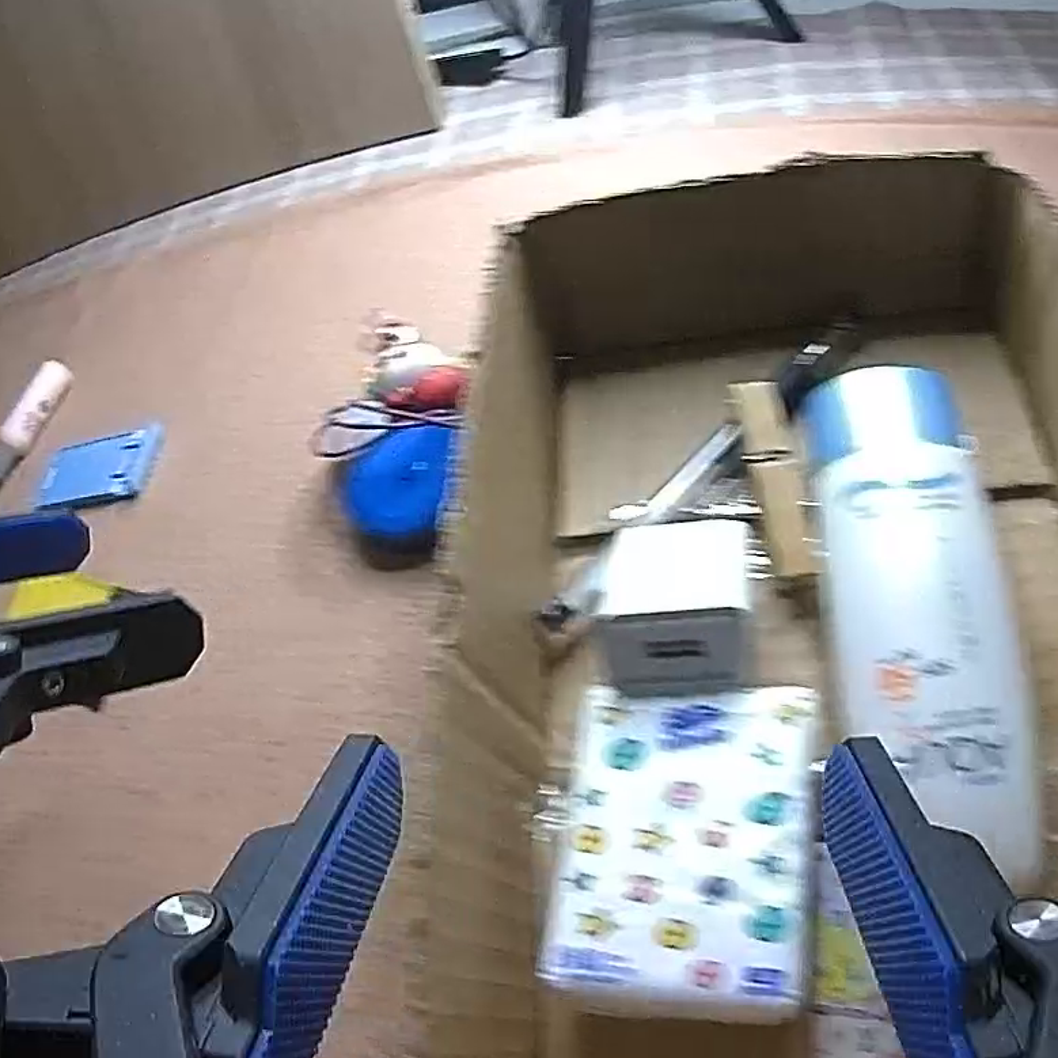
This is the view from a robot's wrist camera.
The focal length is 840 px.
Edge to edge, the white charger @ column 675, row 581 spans 3cm.
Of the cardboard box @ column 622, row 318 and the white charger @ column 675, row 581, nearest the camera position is the white charger.
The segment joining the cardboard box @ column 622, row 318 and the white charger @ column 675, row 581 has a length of 12cm.
